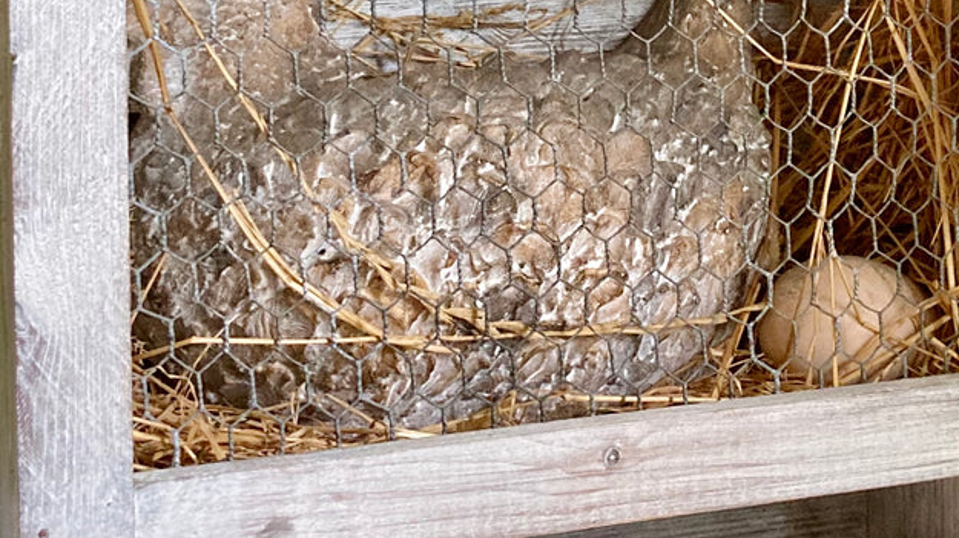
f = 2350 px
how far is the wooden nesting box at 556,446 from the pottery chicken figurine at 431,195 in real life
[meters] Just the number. 0.080
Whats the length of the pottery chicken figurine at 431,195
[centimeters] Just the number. 18.8
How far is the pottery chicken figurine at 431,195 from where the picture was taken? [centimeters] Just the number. 68.1
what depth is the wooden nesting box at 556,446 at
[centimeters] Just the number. 67.0
